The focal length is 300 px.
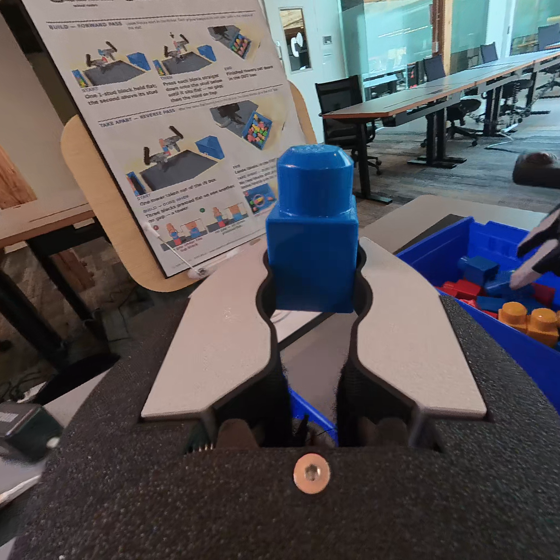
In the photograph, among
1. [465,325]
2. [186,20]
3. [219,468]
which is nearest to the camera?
[219,468]

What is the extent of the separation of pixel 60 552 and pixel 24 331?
160.3cm

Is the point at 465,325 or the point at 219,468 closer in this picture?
the point at 219,468

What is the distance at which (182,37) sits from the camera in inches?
15.50

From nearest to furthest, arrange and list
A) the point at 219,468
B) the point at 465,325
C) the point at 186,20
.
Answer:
the point at 219,468 < the point at 465,325 < the point at 186,20

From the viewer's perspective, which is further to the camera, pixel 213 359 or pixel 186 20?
pixel 186 20

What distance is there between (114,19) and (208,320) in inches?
17.88

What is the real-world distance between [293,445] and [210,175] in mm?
357

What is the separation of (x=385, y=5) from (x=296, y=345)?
20.284ft

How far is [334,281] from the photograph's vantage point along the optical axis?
0.357ft

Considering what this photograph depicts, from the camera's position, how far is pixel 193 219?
1.409 ft

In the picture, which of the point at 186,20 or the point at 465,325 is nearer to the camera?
the point at 465,325

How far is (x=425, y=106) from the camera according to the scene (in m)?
2.387

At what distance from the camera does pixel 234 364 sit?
0.249 feet

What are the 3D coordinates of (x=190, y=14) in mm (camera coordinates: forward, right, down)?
(395, -114, -350)

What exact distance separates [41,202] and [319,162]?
2194 millimetres

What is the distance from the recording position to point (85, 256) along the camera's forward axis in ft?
10.279

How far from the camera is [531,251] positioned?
41.5 cm

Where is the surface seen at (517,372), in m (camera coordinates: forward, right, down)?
(0.065, 0.055, 0.021)

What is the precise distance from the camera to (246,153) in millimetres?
444

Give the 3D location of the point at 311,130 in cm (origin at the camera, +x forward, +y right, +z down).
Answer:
(49.3, 5.6, -25.1)

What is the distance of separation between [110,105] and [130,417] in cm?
41.6

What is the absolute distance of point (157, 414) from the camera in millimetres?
68
